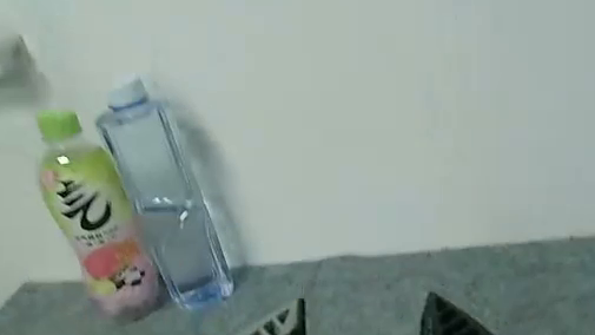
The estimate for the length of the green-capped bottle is 20.7 cm.
